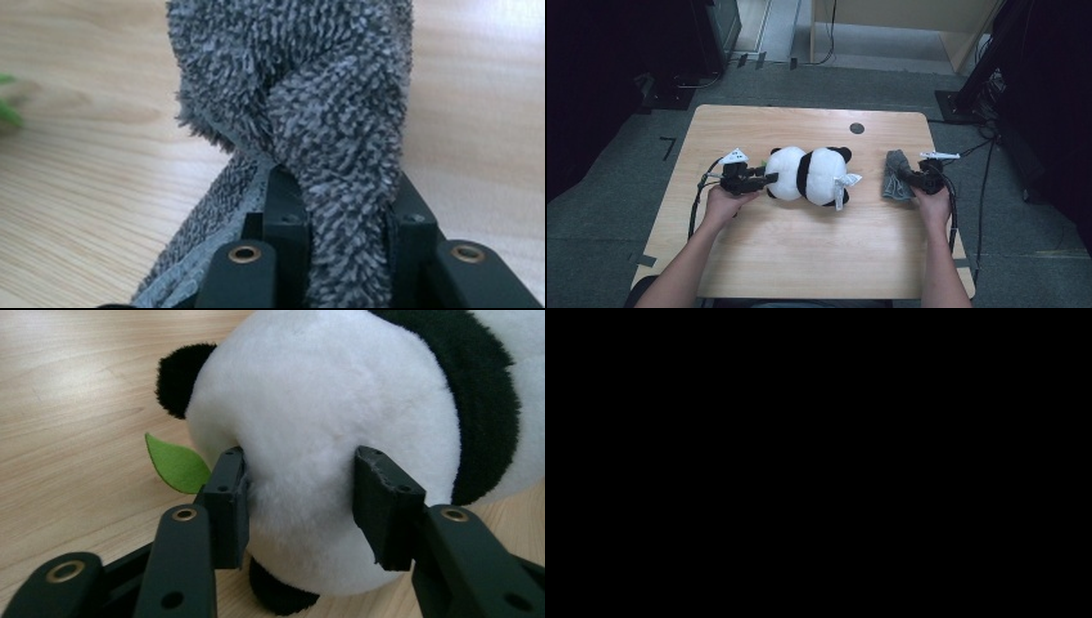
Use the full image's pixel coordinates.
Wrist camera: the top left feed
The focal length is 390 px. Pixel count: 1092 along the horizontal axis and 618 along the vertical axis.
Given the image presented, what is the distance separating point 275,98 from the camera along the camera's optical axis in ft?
0.28

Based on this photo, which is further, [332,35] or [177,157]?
[177,157]

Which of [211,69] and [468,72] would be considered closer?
[211,69]

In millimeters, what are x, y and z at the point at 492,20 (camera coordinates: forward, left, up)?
(167, -97, 59)

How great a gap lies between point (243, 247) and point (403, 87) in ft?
0.15

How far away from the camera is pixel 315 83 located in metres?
0.08

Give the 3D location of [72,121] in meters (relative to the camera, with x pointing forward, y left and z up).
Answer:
(0.206, 0.101, 0.016)

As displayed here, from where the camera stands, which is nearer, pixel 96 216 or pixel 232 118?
pixel 232 118

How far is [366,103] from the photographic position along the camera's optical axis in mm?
79

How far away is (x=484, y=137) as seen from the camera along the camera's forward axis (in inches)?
5.63

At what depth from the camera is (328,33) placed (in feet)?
0.26

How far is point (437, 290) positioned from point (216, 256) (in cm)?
4.0

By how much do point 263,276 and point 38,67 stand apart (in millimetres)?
228

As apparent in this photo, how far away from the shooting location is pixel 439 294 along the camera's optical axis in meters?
0.07

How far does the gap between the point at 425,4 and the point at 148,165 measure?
0.15 metres

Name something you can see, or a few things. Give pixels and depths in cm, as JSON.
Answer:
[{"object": "grey cloth", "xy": [299, 80], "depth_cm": 8.3}]

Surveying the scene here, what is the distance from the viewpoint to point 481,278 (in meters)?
0.06

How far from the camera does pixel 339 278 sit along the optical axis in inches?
2.91
